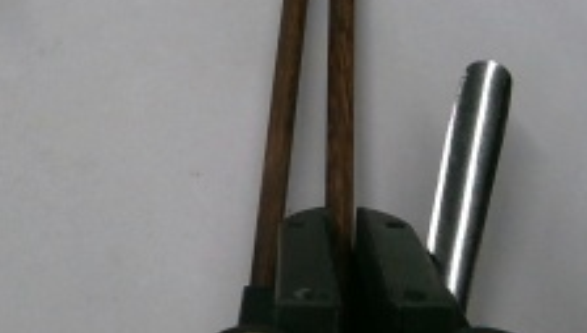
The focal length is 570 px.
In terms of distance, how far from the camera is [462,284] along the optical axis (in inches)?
3.90

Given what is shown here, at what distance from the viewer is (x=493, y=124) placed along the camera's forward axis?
0.108 meters

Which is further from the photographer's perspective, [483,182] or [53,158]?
[53,158]

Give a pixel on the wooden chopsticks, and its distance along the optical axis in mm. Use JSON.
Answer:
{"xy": [341, 58], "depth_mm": 135}

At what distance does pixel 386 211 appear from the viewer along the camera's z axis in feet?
0.338

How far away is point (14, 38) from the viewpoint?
146mm

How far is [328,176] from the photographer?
0.376 feet

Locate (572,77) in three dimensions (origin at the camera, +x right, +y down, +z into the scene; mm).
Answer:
(62, -20, 130)

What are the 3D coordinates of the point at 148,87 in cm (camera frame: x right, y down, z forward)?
(-3.5, -1.8, 13.6)

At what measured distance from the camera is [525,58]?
0.437ft

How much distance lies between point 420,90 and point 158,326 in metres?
0.077

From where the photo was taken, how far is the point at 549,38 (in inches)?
5.33

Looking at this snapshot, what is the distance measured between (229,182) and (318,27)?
46 mm

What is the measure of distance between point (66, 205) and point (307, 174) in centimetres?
5.3

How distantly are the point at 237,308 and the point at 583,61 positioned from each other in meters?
0.095

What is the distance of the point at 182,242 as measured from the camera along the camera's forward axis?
117 mm

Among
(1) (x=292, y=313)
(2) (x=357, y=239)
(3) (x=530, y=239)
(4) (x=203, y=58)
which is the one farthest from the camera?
(4) (x=203, y=58)

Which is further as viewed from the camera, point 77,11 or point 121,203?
point 77,11
